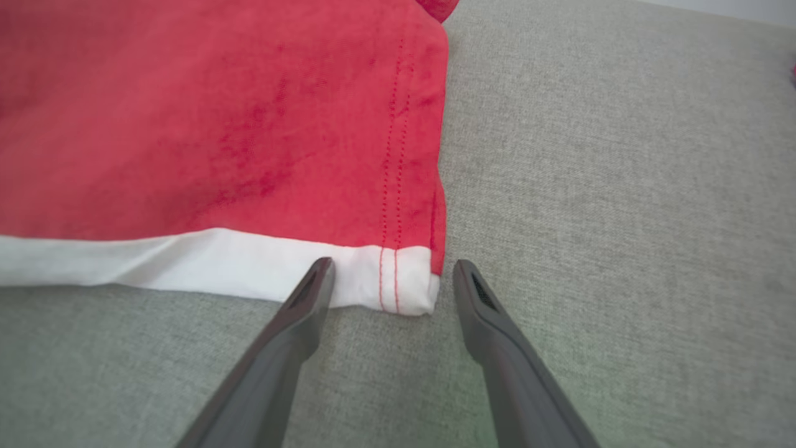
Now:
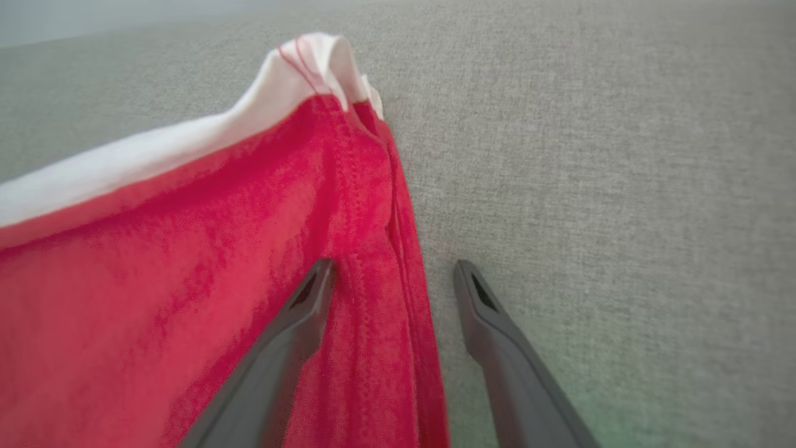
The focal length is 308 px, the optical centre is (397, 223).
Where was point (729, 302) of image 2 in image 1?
[659, 24]
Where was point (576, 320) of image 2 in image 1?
[596, 20]
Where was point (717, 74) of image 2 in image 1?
out of view
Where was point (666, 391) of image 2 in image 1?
[641, 37]
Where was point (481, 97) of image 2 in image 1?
out of view
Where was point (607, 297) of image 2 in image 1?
[608, 17]
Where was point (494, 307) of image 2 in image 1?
on the gripper
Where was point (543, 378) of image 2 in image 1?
on the gripper
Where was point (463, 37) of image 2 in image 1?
out of view
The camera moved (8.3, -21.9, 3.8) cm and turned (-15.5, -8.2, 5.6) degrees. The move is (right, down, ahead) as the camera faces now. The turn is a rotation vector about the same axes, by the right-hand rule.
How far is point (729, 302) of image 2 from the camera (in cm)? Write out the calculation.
In image 1: (659, 24)
Lens distortion: too large to triangulate
Depth ≈ 8.8 cm
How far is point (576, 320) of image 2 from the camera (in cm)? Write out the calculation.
In image 1: (596, 20)
Lens distortion: small
Without the rotation = (596, 20) rotated by (15.5, 8.2, -5.6) degrees = (707, -207)
Parallax in y = -207 − 320 = -527 px
Pixels from centre = -207 − 223 = -430 px
Depth = (focal length × move down − pixels from centre × move ahead) ÷ parallax = (308 × (-21.9) − (-430) × 3.8) ÷ (-527) = (-6745.2 − (-1634)) ÷ (-527) = -5111.2 ÷ (-527) = 9.7 cm
